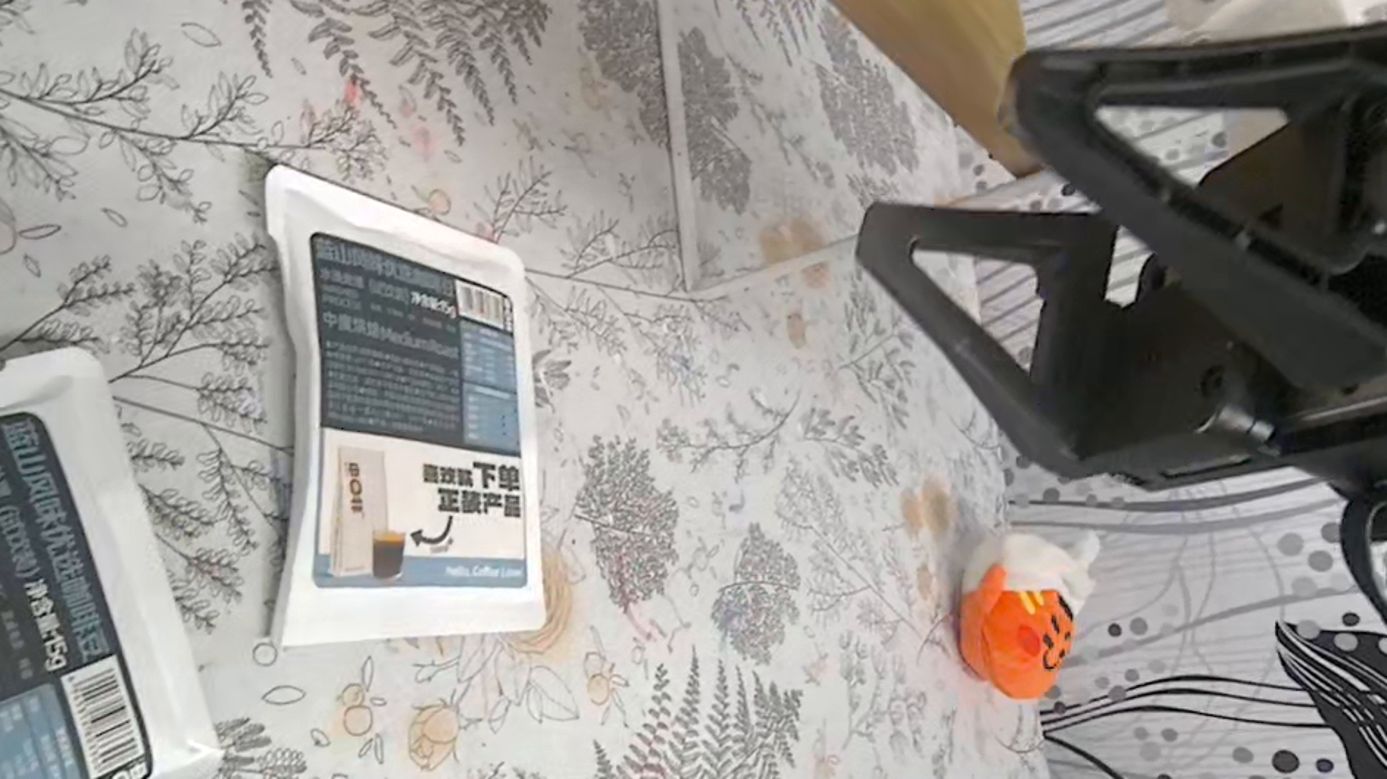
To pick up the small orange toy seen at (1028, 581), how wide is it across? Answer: around 0.074 m
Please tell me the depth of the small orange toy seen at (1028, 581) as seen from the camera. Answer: around 0.600 m
